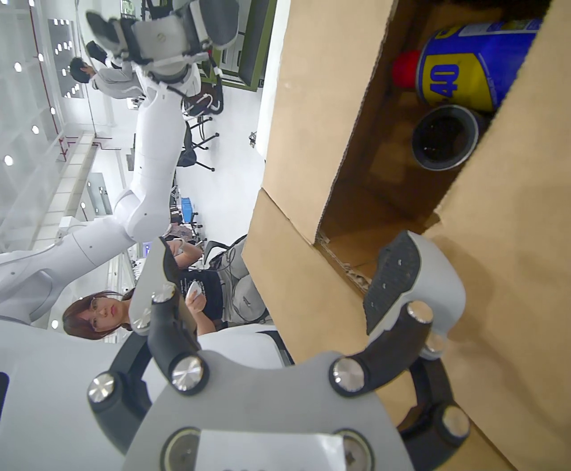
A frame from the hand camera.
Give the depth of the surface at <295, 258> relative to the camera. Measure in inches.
Approximately 8 inches.
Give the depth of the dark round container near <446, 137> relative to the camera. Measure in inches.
Approximately 6 inches.
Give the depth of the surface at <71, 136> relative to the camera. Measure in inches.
Approximately 183 inches.
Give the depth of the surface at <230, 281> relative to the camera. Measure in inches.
Approximately 42 inches.
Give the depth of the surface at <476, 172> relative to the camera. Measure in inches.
Approximately 3 inches.
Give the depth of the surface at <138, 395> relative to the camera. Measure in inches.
Approximately 3 inches.
